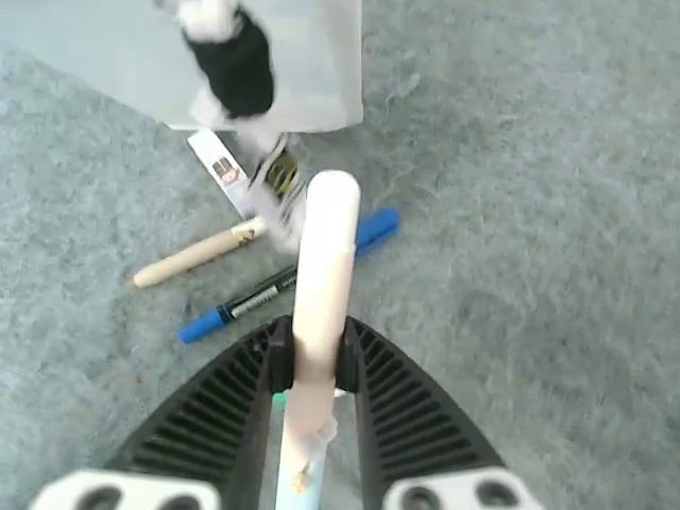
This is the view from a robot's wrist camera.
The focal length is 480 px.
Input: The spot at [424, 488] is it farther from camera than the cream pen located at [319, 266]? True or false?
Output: False.
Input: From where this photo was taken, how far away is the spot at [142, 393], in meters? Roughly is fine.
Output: About 0.27 meters.
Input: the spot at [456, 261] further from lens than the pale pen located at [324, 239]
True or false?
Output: True.
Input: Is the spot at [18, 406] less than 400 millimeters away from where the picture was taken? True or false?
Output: True.
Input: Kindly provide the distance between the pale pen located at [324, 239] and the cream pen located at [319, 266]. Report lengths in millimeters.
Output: About 7 millimeters.
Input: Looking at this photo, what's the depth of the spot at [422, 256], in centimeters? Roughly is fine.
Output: About 29 centimeters.
